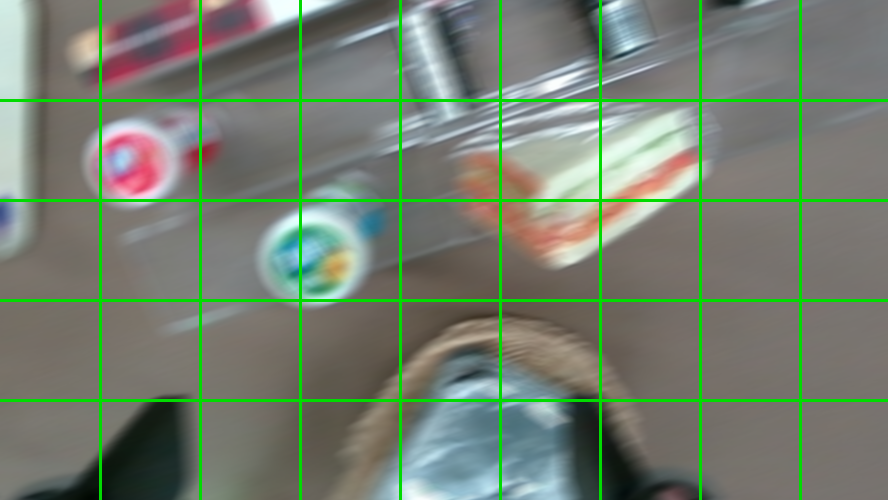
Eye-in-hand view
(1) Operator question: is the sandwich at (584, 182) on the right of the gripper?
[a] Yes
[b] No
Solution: a
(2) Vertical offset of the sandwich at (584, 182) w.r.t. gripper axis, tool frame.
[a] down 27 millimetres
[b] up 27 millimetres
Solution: b
